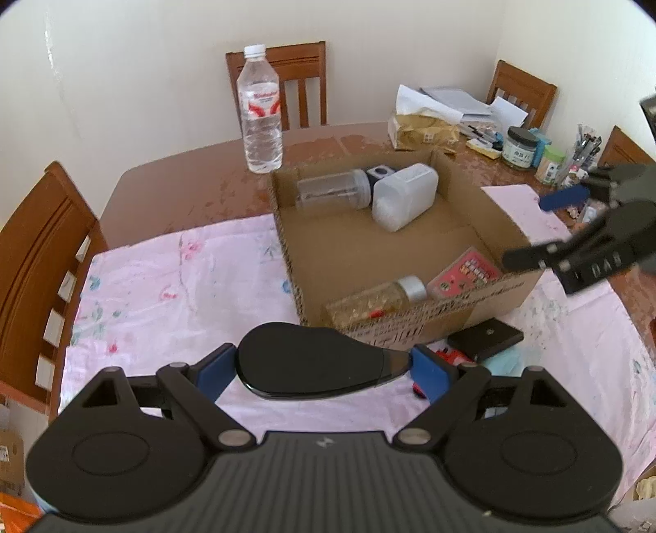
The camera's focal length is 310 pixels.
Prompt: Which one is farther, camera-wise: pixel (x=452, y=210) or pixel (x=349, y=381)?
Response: pixel (x=452, y=210)

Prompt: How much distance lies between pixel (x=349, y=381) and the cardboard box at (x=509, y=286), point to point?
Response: 0.206 m

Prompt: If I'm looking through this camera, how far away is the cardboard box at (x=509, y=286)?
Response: 0.247 m

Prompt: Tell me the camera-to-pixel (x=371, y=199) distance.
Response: 0.387 m

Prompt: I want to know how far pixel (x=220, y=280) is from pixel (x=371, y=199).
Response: 0.214 m

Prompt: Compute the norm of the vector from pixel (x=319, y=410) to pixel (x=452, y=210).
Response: 0.318 m

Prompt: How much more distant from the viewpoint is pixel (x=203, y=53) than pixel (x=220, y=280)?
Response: 0.520 m

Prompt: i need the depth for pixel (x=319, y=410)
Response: 0.249 m

